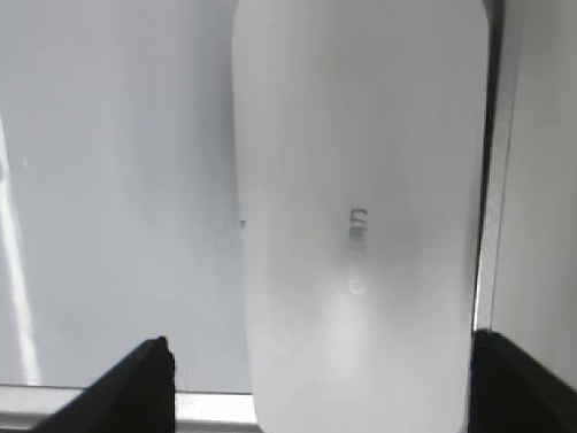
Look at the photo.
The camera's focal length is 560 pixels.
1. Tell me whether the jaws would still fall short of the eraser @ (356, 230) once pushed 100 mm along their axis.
nope
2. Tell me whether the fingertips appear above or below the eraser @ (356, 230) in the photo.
below
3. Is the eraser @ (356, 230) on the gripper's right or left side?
right
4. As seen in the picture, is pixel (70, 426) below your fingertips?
yep
